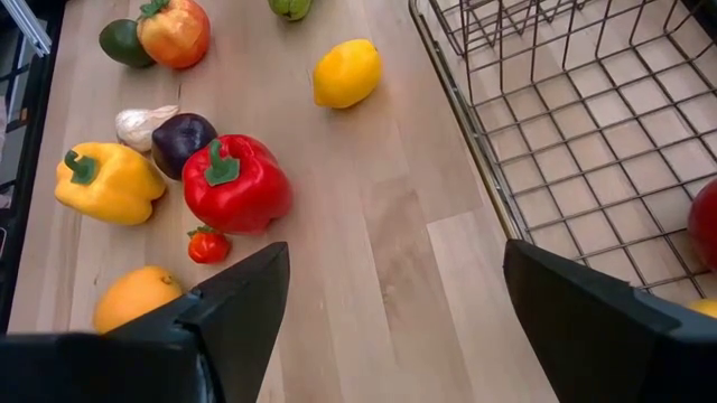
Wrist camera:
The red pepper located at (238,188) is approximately 74 millimetres in width.
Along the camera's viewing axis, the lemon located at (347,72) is 315 millimetres out.
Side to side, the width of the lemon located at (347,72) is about 59 millimetres.
